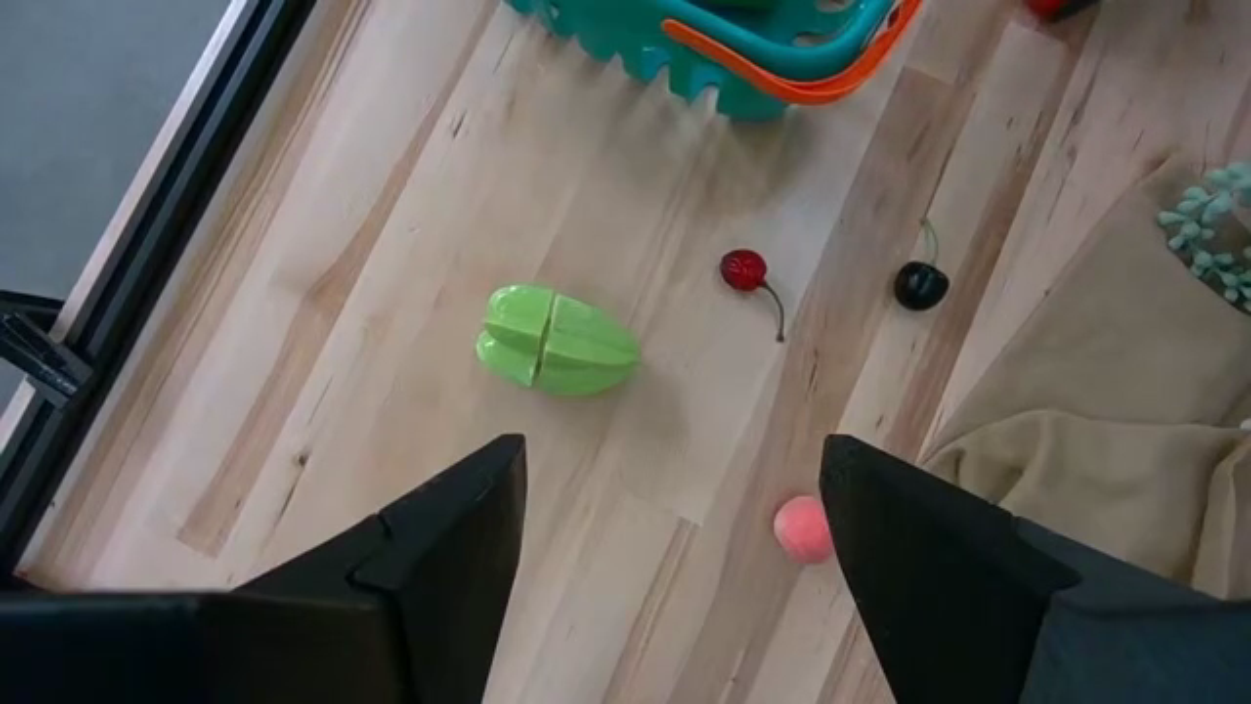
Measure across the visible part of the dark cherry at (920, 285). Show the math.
Real span ≈ 2.4 cm
Edges: (906, 308), (933, 267)
Apparent span = √((933 − 906)² + (308 − 267)²) = 49 px
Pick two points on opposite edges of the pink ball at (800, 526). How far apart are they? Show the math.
Real span ≈ 3.2 cm
Edges: (792, 499), (812, 564)
Apparent span = √((812 − 792)² + (564 − 499)²) = 68 px
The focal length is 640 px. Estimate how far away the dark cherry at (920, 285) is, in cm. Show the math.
Depth = focal length × real span / apparent span = 640 × 2.4 / 49 = 31.3 cm
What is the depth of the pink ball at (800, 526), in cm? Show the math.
Depth = focal length × real span / apparent span = 640 × 3.2 / 68 = 30.1 cm
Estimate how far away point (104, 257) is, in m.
0.334
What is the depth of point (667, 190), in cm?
34.3
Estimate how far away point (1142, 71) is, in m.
0.347
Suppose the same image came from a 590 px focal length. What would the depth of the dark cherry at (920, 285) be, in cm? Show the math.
Depth = focal length × real span / apparent span = 590 × 2.4 / 49 = 28.9 cm
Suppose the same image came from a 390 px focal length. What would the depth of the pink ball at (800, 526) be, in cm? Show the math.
Depth = focal length × real span / apparent span = 390 × 3.2 / 68 = 18.4 cm
